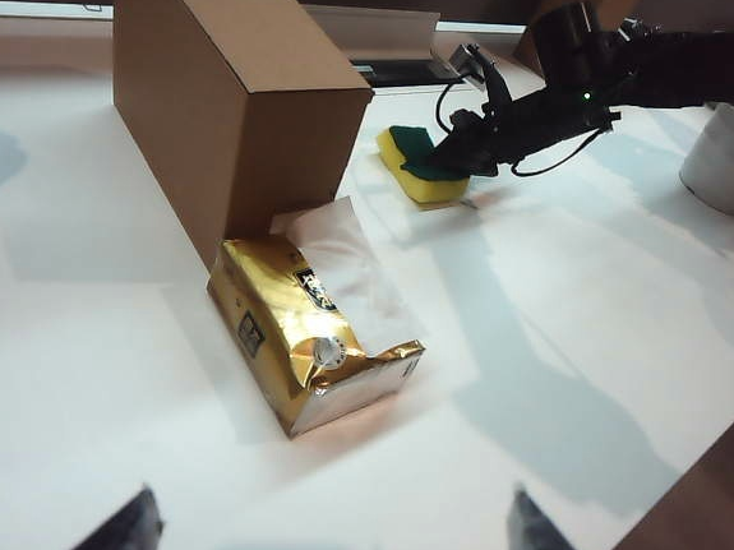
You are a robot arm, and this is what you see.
Operator: When you look at this photo, can you tell me which of the two, the spot at (88, 240) or the spot at (315, 371), is positioned farther away from the camera that took it?
Robot: The spot at (88, 240).
Operator: What's nearer the camera in this picture, the spot at (721, 346) or the spot at (222, 81)?
Robot: The spot at (222, 81).
Operator: How far into the scene is the tissue pack at pixel (307, 342), counting from the camera?
Robot: ~0.373 meters.
Operator: Depth check: is the spot at (305, 260) in front of the spot at (231, 532) from the camera's point of view?
Robot: No.
